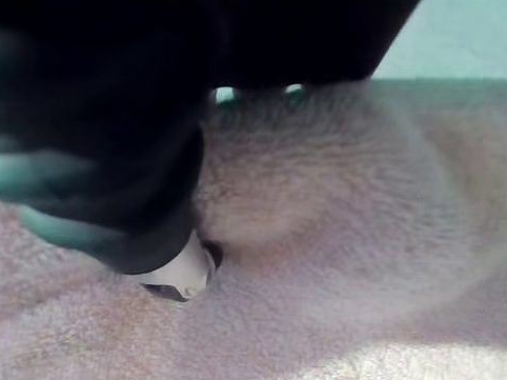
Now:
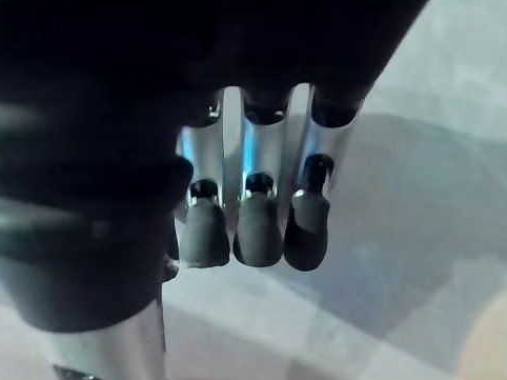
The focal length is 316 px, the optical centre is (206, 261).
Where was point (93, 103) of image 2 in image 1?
on the gripper
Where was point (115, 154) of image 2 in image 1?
on the gripper
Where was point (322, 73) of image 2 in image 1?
on the gripper
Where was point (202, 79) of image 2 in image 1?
on the gripper
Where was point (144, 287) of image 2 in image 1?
on the gripper
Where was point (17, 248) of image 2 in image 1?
on the gripper
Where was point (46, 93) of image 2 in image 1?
on the gripper
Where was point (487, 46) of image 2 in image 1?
out of view
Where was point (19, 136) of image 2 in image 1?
on the gripper
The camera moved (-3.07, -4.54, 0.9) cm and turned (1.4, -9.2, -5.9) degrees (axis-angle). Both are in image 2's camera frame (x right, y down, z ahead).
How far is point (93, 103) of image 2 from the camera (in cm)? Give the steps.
Same point in image 1: it moves with the camera, so can't triangulate
Depth by eye ≈ 4.5 cm
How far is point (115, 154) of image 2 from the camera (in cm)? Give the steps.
Same point in image 1: it moves with the camera, so can't triangulate
Depth by eye ≈ 5.1 cm
